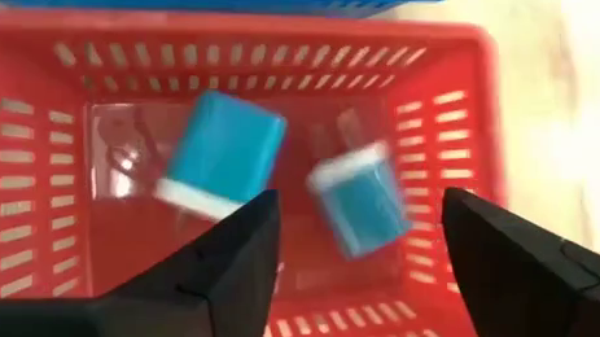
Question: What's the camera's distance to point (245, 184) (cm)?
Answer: Approximately 14.1 cm.

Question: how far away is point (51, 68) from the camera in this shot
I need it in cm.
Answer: Close to 13.1 cm.

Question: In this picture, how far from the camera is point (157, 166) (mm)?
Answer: Estimated at 168 mm.

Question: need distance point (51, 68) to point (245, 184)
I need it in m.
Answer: roughly 0.069 m

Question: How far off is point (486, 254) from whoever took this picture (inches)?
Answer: About 3.2 in from the camera.

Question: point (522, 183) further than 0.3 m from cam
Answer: No

